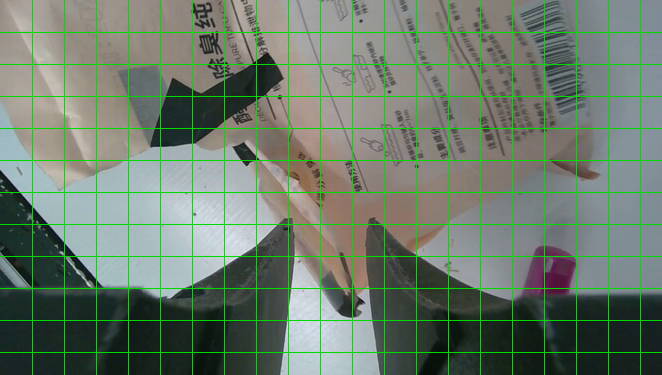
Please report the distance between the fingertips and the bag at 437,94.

98 millimetres

